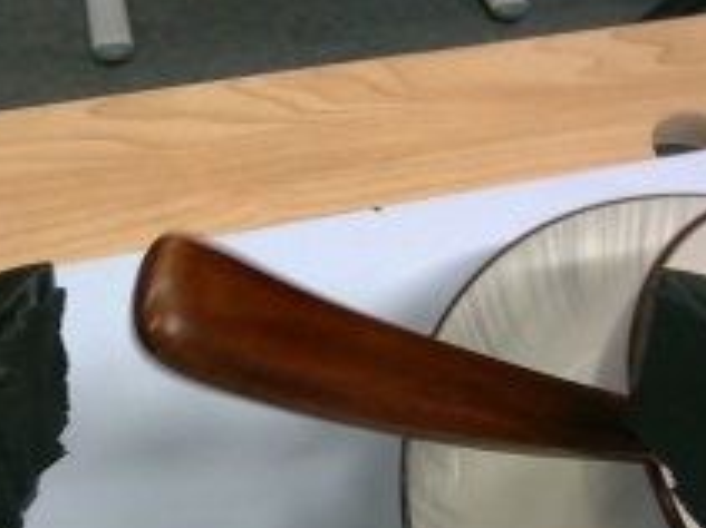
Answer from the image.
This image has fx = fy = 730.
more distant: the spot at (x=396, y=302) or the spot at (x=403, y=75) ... the spot at (x=403, y=75)
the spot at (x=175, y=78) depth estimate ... 48.5 inches
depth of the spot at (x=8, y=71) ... 47.0 inches
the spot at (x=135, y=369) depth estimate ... 7.4 inches
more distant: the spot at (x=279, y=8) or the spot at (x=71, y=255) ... the spot at (x=279, y=8)
